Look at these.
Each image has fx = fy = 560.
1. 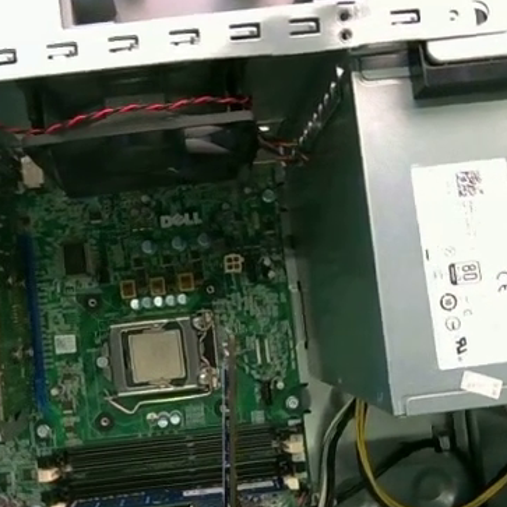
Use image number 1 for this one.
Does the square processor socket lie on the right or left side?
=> left
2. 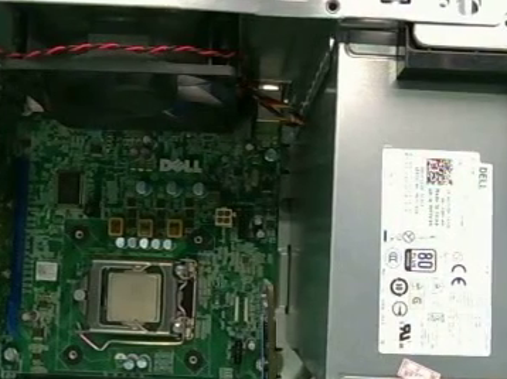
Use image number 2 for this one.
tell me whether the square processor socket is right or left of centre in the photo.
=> left
